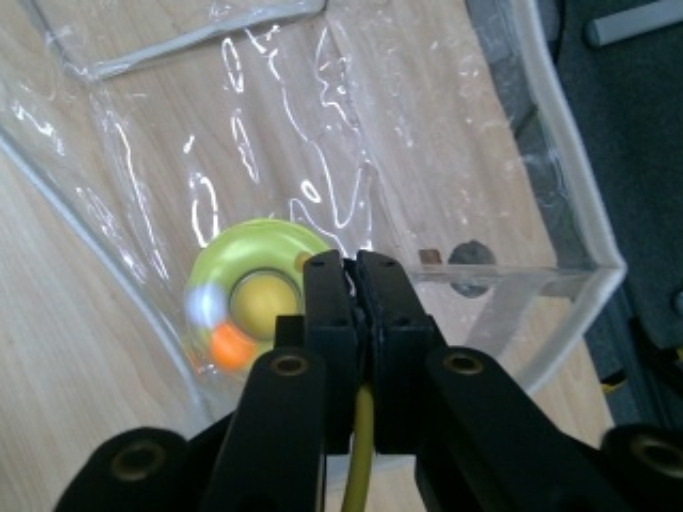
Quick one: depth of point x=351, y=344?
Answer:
It's 8.1 centimeters away.
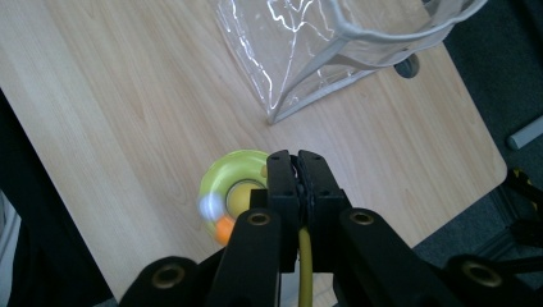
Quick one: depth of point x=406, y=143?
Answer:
It's 43.0 centimeters away.
